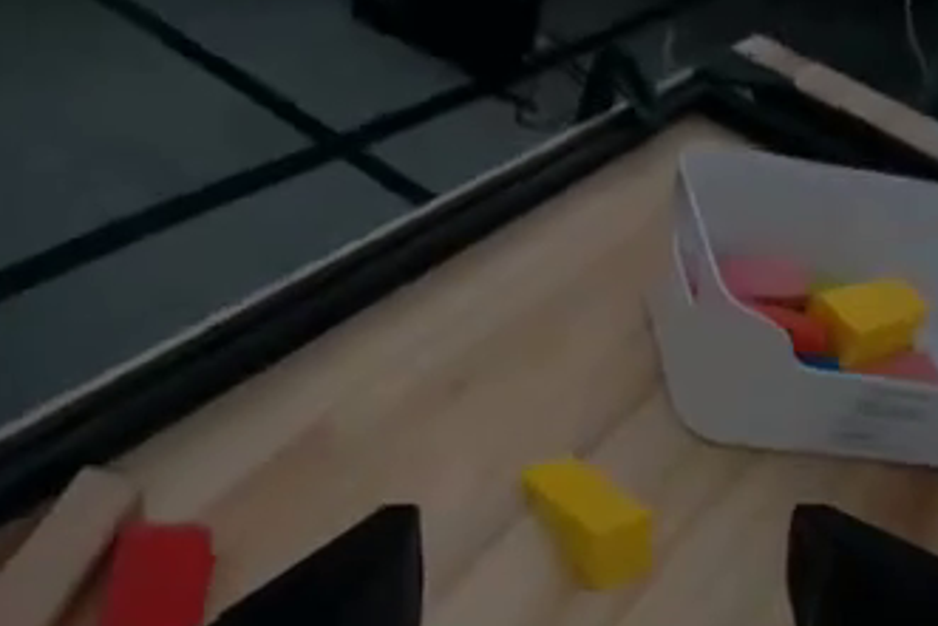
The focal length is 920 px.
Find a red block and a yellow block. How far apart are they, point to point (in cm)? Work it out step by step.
Red block: pixel (143, 601), depth ≈ 30.1 cm
Yellow block: pixel (585, 519), depth ≈ 35.9 cm
Gap across the image ≈ 15.0 cm
Depth gap = 35.9 − 30.1 = 5.8 cm
Distance = √(gap across the image² + depth gap²) = √(15.0² + 5.8²) = 16.1 cm
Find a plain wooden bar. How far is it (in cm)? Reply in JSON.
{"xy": [43, 573], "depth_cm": 30.2}
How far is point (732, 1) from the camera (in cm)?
315.2
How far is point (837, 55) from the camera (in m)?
2.913
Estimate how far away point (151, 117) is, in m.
2.061
